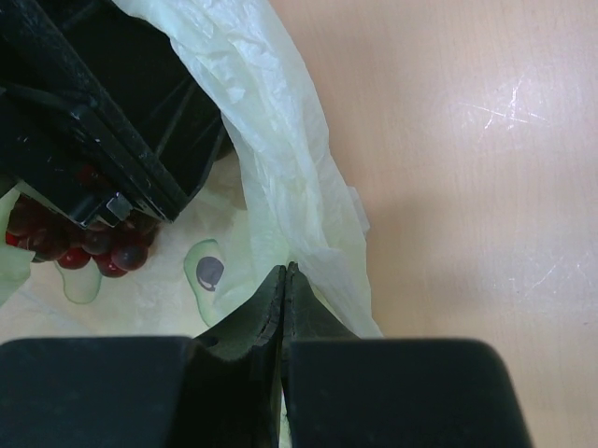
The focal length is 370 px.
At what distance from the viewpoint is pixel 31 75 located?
0.349 ft

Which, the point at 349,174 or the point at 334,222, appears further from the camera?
the point at 349,174

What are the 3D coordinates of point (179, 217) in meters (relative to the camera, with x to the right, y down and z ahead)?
(-0.080, -0.006, 0.244)

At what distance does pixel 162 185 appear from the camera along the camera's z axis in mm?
128

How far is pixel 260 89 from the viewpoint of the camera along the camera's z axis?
135mm

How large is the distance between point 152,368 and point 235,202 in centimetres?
19.3

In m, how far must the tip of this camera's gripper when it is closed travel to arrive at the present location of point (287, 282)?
0.03

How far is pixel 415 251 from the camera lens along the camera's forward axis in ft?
0.62

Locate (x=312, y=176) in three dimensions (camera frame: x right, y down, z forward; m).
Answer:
(0.005, -0.020, 0.145)

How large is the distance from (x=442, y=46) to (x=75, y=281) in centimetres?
29.8

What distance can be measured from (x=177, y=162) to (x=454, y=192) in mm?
128

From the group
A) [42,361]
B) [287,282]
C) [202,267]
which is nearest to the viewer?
[42,361]

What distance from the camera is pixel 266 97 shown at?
5.36 inches

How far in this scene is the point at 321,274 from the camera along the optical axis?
0.489 feet

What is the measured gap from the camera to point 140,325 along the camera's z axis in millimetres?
268

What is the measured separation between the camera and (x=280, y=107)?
5.40 inches

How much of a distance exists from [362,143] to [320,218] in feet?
0.21

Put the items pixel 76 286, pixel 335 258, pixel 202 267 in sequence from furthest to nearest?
pixel 76 286, pixel 202 267, pixel 335 258

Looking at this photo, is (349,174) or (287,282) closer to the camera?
(287,282)

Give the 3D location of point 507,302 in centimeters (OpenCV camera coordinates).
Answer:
(10.0, 3.7, 17.7)

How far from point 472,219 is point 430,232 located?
0.02 metres

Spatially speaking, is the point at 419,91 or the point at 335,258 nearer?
the point at 335,258

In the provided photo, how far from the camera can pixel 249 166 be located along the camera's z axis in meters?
0.17

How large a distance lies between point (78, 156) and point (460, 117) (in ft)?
0.53

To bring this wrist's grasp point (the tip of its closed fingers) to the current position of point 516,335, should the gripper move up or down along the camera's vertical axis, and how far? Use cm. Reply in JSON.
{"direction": "down", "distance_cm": 3.4}

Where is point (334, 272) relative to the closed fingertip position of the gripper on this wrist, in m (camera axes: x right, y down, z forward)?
(0.019, -0.001, 0.001)

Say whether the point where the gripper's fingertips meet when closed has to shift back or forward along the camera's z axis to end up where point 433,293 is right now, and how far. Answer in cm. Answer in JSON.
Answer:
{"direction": "forward", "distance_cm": 4.0}
